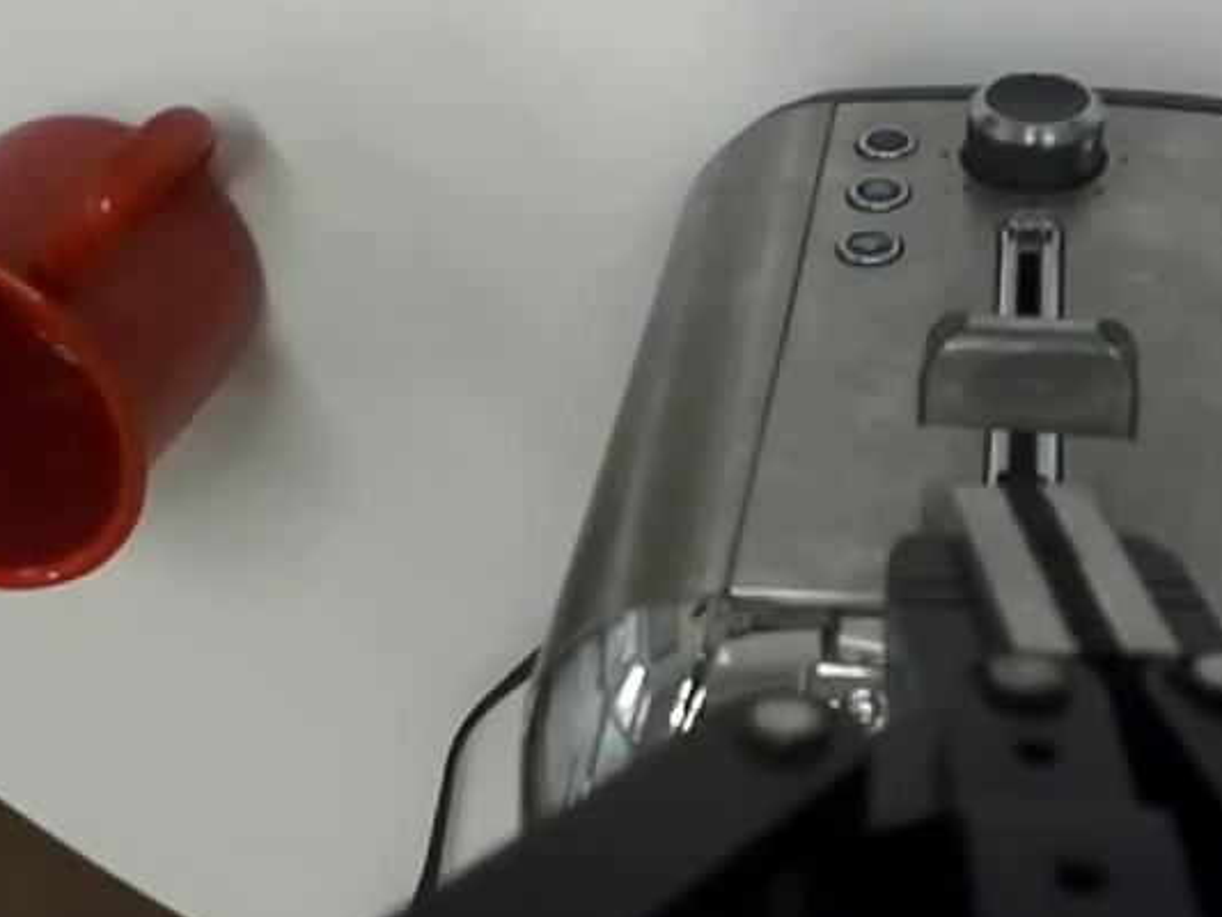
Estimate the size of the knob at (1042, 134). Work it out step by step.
Physical span: about 2.5 cm
Opposite edges: (966, 134), (1103, 134)
Apparent span = 1103 - 966 = 137 px
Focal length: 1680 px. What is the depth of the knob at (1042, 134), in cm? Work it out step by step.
Distance from the camera = focal length * physical span / apparent span = 1680 * 2.5 / 137 = 30.7 cm
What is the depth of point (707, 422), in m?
0.28
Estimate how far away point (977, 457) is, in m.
0.26
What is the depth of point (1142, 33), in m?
0.36
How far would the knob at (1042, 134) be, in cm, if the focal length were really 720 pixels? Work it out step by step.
Distance from the camera = focal length * physical span / apparent span = 720 * 2.5 / 137 = 13.1 cm
